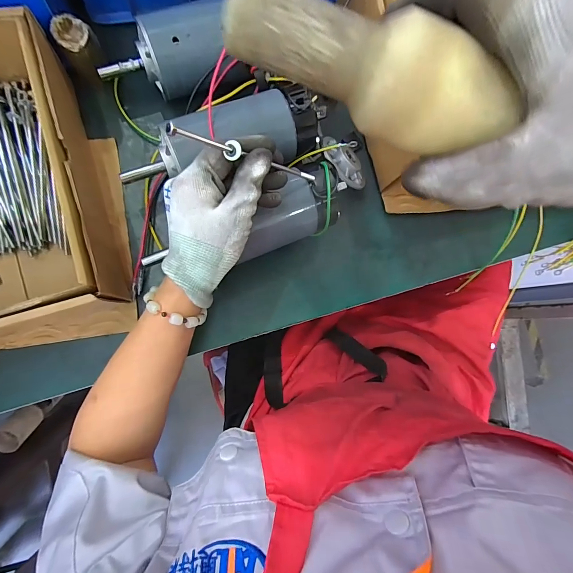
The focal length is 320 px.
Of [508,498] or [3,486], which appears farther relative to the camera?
[3,486]

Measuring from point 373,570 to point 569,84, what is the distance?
0.227m

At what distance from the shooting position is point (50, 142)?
10.64 inches

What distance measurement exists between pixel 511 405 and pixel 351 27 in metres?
1.299

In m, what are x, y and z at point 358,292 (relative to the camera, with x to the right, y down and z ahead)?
(0.090, 0.009, 0.410)

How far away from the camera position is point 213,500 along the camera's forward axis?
20.8cm

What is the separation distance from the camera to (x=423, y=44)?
0.131 metres

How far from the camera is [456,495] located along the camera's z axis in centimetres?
19.2

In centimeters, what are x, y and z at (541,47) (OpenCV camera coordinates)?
(8.7, -8.1, 11.8)

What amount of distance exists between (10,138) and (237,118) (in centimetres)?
23.4

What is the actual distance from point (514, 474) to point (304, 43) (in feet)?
0.850

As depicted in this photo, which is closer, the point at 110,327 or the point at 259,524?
the point at 259,524

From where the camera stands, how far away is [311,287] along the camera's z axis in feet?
1.320

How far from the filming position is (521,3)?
0.386ft

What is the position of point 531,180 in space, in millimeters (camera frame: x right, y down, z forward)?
(96, -41, 131)

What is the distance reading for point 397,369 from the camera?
41.7 centimetres

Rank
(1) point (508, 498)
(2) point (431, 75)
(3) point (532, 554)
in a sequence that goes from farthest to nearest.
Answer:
(1) point (508, 498), (3) point (532, 554), (2) point (431, 75)

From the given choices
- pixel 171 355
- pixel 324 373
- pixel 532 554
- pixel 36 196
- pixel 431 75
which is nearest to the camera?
pixel 431 75

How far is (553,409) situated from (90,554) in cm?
158.1

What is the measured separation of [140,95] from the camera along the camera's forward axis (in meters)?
0.384

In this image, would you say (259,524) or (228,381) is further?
(228,381)

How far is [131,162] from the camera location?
14.93 inches

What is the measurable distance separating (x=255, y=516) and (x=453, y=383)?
0.374 metres
